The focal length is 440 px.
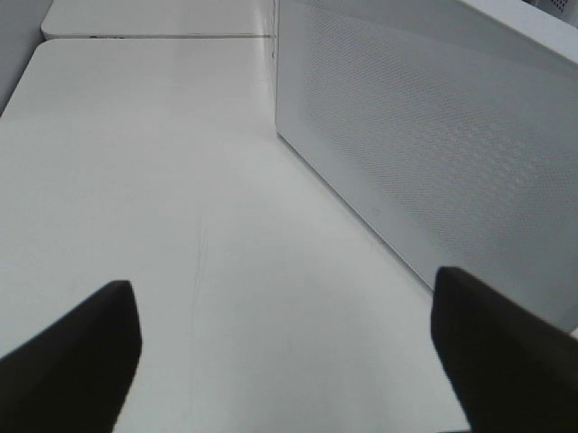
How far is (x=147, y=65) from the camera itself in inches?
25.02

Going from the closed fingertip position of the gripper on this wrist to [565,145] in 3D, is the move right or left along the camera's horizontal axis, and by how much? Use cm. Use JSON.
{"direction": "right", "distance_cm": 14.9}

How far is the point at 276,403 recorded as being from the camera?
1.124ft

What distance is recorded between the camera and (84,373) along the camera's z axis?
0.301 ft

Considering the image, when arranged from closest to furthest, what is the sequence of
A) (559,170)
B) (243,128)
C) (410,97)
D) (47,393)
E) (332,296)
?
(47,393), (559,170), (410,97), (332,296), (243,128)

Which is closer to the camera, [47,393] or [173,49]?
[47,393]

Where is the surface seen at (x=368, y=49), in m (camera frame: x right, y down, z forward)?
(0.061, -0.112, 0.341)

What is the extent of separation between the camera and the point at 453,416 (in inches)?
13.40

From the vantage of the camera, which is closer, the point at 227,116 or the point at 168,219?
the point at 168,219

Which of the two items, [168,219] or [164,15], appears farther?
[164,15]

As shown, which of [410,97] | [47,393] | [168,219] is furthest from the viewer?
[168,219]

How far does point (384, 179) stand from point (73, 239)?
11.89 inches

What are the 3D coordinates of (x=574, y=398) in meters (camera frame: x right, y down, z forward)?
(0.043, 0.030, 0.067)

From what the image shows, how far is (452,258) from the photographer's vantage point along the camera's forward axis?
0.360 meters

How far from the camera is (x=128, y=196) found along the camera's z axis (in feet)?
1.558

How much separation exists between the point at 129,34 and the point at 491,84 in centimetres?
58.5

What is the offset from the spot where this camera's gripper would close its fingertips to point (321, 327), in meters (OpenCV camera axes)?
(0.030, 0.080, 0.263)

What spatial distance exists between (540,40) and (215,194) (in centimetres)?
33.3

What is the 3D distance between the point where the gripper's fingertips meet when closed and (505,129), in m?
0.210

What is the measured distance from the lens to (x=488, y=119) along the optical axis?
276 millimetres

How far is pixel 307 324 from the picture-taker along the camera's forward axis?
0.385m

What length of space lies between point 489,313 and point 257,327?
1.018ft

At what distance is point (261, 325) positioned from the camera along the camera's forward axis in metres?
0.383

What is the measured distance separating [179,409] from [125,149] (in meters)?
0.303

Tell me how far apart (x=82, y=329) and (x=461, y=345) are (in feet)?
0.275

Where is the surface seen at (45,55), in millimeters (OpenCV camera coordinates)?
(-346, -203, 645)

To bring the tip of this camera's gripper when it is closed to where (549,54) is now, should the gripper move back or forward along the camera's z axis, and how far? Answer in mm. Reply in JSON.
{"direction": "forward", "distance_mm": 107}
